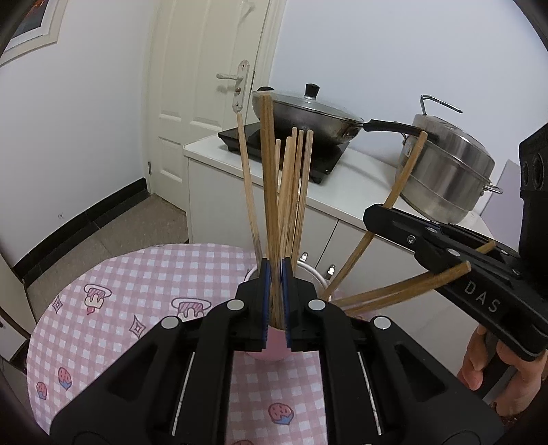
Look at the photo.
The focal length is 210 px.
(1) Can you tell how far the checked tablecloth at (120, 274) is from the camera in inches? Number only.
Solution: 9.7
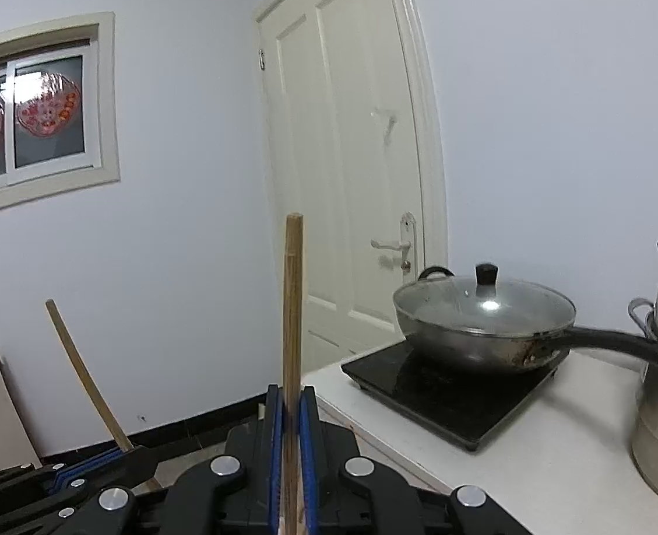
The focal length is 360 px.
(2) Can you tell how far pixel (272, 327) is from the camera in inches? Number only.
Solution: 70.6
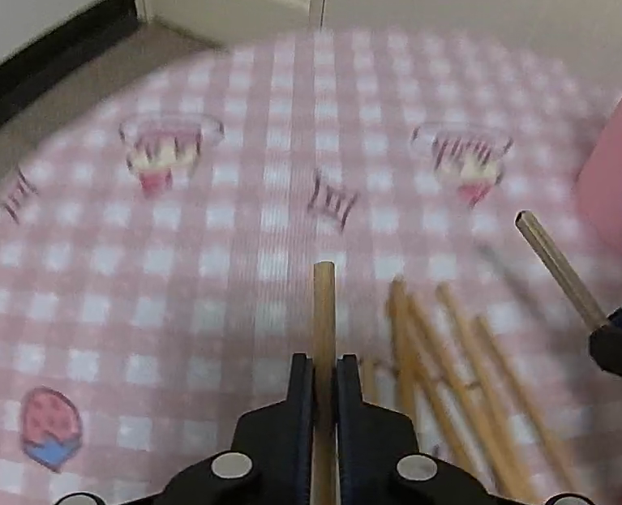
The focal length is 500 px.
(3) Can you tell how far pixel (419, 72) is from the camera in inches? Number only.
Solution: 11.3
